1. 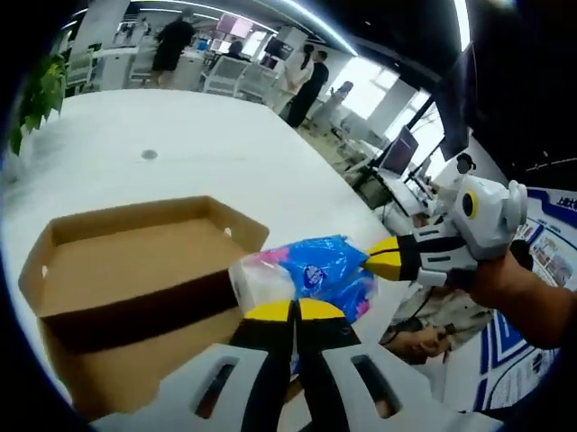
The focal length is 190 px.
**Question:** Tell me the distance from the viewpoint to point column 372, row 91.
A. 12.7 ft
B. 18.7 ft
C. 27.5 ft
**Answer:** A

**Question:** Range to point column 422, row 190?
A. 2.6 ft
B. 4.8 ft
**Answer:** B

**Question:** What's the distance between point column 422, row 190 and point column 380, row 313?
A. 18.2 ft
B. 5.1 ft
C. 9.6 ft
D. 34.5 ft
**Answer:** B

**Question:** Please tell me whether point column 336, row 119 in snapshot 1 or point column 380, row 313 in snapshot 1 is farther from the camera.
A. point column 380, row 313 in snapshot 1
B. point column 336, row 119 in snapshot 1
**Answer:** B

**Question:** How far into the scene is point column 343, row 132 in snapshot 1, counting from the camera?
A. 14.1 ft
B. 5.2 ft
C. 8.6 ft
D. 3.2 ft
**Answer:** A

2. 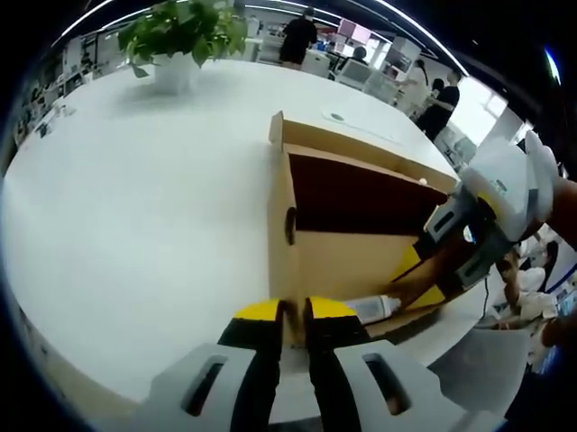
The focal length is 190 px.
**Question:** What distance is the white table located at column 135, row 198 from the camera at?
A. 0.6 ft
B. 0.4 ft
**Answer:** A

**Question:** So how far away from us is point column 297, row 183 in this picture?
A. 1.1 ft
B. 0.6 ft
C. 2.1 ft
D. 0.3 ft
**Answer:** B

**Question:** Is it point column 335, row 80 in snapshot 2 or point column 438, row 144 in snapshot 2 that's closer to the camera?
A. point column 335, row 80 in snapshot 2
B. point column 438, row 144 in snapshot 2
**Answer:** A

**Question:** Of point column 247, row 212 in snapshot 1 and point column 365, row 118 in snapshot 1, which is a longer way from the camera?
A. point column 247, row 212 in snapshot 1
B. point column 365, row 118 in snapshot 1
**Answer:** B

